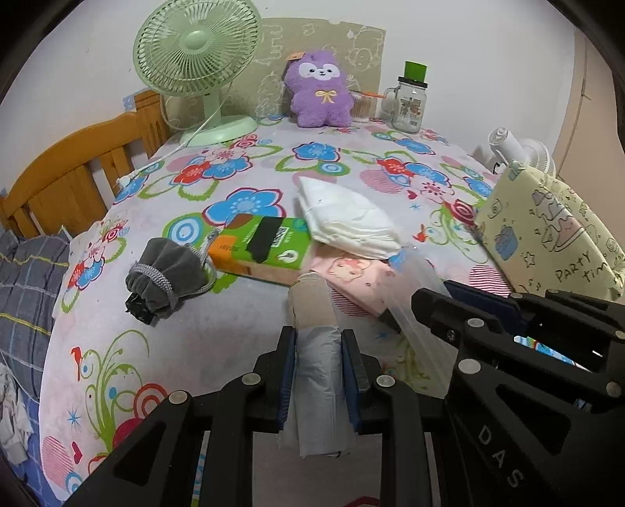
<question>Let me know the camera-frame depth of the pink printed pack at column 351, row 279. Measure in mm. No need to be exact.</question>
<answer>around 166 millimeters</answer>
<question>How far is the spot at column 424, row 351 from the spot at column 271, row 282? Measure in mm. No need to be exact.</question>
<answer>around 114 millimeters</answer>
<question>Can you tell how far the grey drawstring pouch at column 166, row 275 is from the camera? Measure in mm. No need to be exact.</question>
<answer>around 137 millimeters</answer>
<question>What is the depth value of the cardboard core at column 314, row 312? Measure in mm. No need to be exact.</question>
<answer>around 121 millimeters</answer>
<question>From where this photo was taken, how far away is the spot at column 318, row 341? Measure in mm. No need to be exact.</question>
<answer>around 110 millimeters</answer>
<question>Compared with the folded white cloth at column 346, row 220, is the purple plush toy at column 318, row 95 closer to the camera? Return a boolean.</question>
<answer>false</answer>
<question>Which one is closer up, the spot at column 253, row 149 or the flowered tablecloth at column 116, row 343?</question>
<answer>the flowered tablecloth at column 116, row 343</answer>
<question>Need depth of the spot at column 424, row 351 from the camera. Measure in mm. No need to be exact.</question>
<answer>around 125 millimeters</answer>
